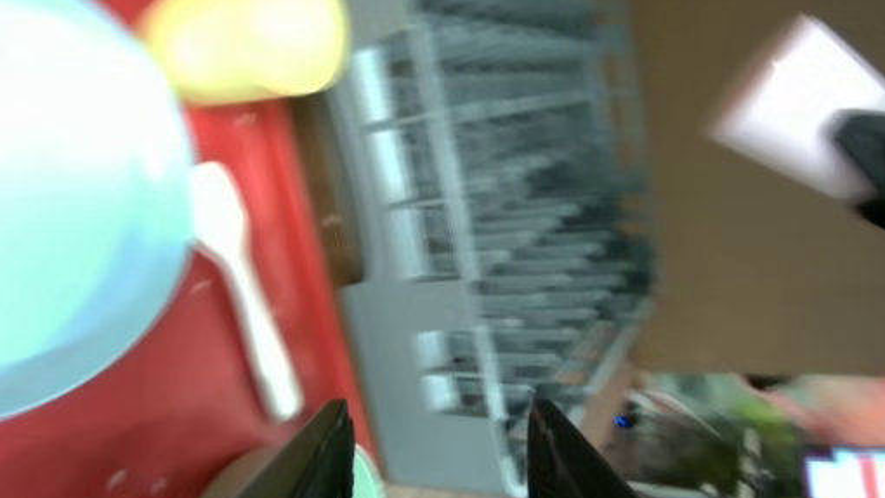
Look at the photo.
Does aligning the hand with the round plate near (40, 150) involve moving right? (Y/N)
N

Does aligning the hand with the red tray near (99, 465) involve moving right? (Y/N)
N

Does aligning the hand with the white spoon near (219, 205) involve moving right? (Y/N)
N

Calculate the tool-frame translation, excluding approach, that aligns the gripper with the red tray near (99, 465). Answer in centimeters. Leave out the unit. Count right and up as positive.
-15.6, -13.7

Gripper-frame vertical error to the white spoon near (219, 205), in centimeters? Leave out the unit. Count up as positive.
-5.2

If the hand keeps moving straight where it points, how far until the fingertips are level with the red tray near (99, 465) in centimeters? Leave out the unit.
10.8

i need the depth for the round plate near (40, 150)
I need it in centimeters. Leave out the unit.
24.2

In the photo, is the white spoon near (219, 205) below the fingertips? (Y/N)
N

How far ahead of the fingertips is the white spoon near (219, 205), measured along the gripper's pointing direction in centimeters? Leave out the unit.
20.8

